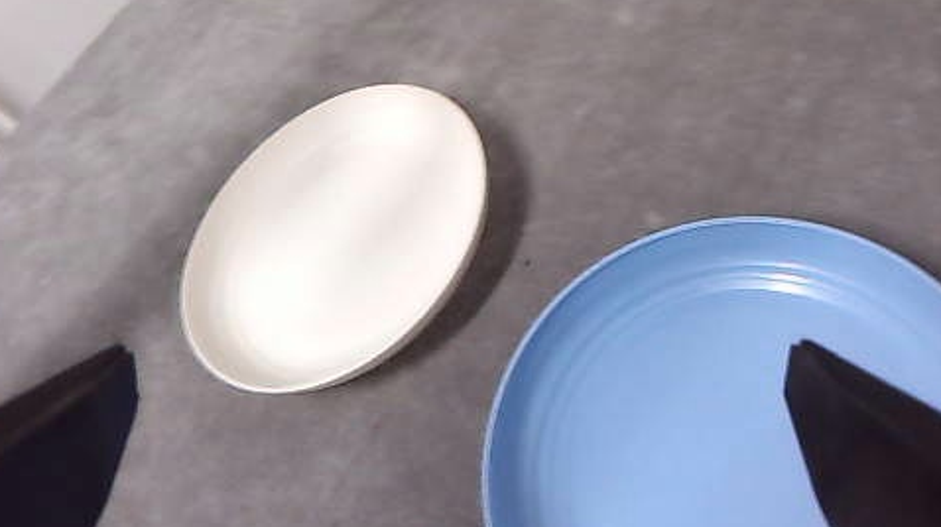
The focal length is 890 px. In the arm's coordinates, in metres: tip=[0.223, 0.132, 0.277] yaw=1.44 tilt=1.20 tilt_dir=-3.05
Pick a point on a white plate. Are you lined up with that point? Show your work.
White plate: at (333, 244)
Where the gripper would land, going straight down: below the image
Offset right in the image ~ -0.206 m
Offset up in the image ~ 0.257 m
Image right, in the arm's axes = (cos(yaw), sin(yaw)) = (cos(1.44), sin(1.44)) = (0.130, 0.991)
Image up, in the arm's axes = (-sin(yaw), cos(yaw)) = (-0.991, 0.130)
Move = offset right * image right + offset up * image up = -0.206 * (0.130, 0.991) + 0.257 * (-0.991, 0.130) = (-0.281, -0.171) m
Target = tip + move = (0.223, 0.132) + (-0.281, -0.171) = (-0.058, -0.039) m
Distance to move = sqrt((-0.281)**2 + (-0.171)**2) = 0.329 m
Lined up (within 0.02 m)? 0.329 >= 0.02, so no
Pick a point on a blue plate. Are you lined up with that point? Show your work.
Blue plate: at (652, 504)
Where the gripper would land, going straight down: below the image
Offset right in the image ~ -0.046 m
Offset up in the image ~ 0.083 m
Image right, in the arm's axes = (cos(yaw), sin(yaw)) = (cos(1.44), sin(1.44)) = (0.130, 0.991)
Image up, in the arm's axes = (-sin(yaw), cos(yaw)) = (-0.991, 0.130)
Move = offset right * image right + offset up * image up = -0.046 * (0.130, 0.991) + 0.083 * (-0.991, 0.130) = (-0.088, -0.035) m
Target = tip + move = (0.223, 0.132) + (-0.088, -0.035) = (0.135, 0.097) m
Distance to move = sqrt((-0.088)**2 + (-0.035)**2) = 0.095 m
Lined up (within 0.02 m)? 0.095 >= 0.02, so no
